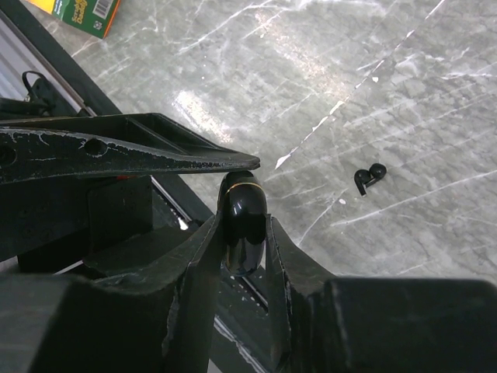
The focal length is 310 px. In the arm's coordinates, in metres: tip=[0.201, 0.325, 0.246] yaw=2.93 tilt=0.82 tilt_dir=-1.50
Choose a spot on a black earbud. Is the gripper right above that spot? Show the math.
Black earbud: pixel (365, 178)
Where the gripper would land: (243, 222)
Gap right in the image ~ 0.067 m
Gap up in the image ~ 0.006 m
Image right, in the arm's axes = (cos(yaw), sin(yaw)) = (cos(2.93), sin(2.93)) = (-0.978, 0.210)
Image up, in the arm's axes = (-sin(yaw), cos(yaw)) = (-0.210, -0.978)
Move = gap right * image right + gap up * image up = 0.067 * (-0.978, 0.210) + 0.006 * (-0.210, -0.978) = (-0.067, 0.008) m
New position = tip + move = (0.201, 0.325) + (-0.067, 0.008) = (0.134, 0.333) m
Length of the move = sqrt((-0.067)**2 + 0.008**2) = 0.067 m
Lined up (within 0.02 m)? 0.067 >= 0.02, so no
